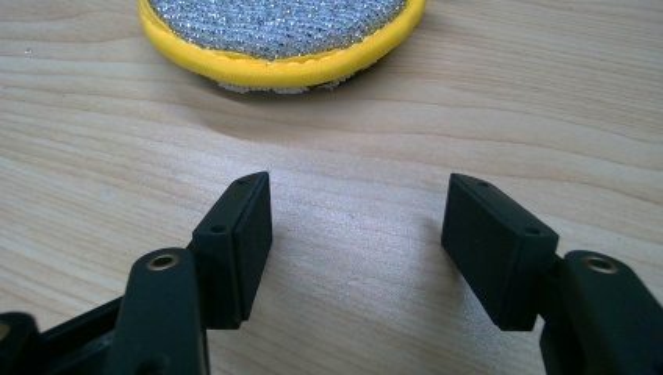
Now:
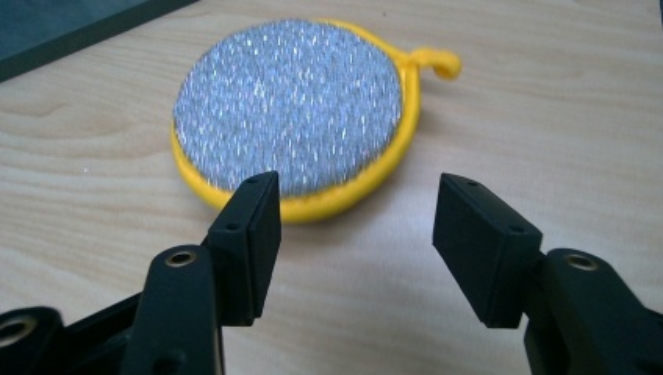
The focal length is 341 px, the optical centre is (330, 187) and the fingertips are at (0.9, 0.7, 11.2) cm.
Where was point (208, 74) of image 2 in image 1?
out of view
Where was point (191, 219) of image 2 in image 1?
[159, 103]
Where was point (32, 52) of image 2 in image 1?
out of view
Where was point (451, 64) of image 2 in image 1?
out of view
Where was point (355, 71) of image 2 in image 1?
out of view
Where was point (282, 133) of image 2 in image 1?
out of view
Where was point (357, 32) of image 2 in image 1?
out of view
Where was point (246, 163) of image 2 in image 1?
[231, 13]
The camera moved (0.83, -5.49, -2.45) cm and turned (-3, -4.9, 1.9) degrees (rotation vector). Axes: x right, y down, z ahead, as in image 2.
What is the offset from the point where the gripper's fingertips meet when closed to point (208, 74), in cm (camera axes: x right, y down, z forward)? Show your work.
In image 1: out of view, so can't triangulate
Depth ≈ 16.6 cm
Right of the camera = (x - centre x) × depth / focal length = (208 - 330) × 16.6 / 341 = -5.9 cm
Down from the camera = (y - centre y) × depth / focal length = (74 - 187) × 16.6 / 341 = -5.5 cm
From the fingertips = (right, down, depth) - fingertips = (-5.9, -5.5, 16.6) - (0.9, 0.7, 11.2) = (-6.8, -6.2, 5.4) cm
Would the fingertips close on that exact spot? no
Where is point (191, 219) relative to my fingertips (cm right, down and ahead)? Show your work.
In image 1: (159, 103)
Lens distortion: small
Corrected for the turn = (159, 103) rotated by (3, 4.9, -1.9) degrees = (189, 93)
Disparity in y = 93 - 219 = -126 px
Pixels from centre = 93 - 187 = -94 px
Depth = (focal length × move down - pixels from centre × move ahead) / disparity = (341 × (-5.49) - (-94) × (-2.45)) / (-126) = (-1872.09 - 230.3) / (-126) = -2102.39 / (-126) = 16.7 cm
Right of the camera = (x - centre x) × depth / focal length = (191 - 330) × 16.7 / 341 = -6.8 cm
Down from the camera = (y - centre y) × depth / focal length = (219 - 187) × 16.7 / 341 = 1.6 cm
From the fingertips = (right, down, depth) - fingertips = (-6.8, 1.6, 16.7) - (0.9, 0.7, 11.2) = (-7.7, 0.9, 5.5) cm
Would the fingertips close on that exact spot? no
